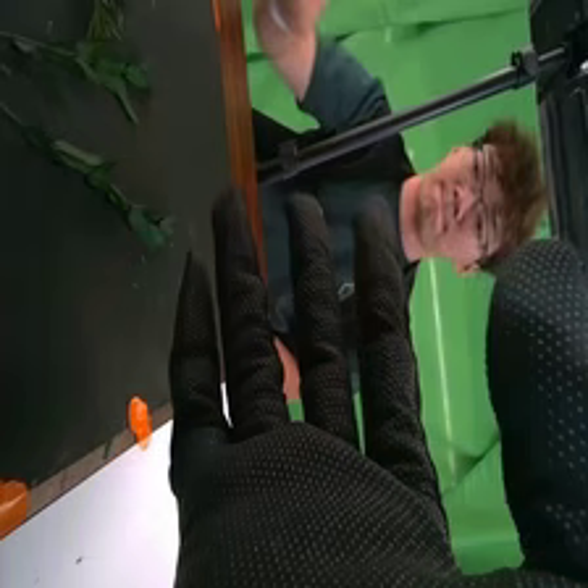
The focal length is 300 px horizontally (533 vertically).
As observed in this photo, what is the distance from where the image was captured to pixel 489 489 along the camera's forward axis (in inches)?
49.86

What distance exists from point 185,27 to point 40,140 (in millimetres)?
197

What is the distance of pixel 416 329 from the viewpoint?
134.5cm

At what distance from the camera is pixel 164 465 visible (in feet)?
0.69

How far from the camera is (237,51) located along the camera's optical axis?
0.47 m

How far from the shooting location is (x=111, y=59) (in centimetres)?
19.4

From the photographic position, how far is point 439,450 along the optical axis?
130.5 cm

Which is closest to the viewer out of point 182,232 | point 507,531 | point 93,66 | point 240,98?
point 93,66

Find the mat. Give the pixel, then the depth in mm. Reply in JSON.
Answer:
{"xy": [80, 303], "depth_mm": 158}

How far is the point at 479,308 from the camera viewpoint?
130.5 cm

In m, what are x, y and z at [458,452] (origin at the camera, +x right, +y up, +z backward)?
(0.707, -0.398, -1.294)

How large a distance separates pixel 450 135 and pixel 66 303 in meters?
1.50

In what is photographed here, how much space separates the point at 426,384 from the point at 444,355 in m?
0.11

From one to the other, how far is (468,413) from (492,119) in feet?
2.44

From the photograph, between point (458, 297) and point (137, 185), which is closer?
point (137, 185)

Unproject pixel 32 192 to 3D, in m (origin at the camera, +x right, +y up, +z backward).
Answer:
(-0.125, 0.026, -0.139)

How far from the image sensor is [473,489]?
50.23 inches

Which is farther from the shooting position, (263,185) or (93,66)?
(263,185)
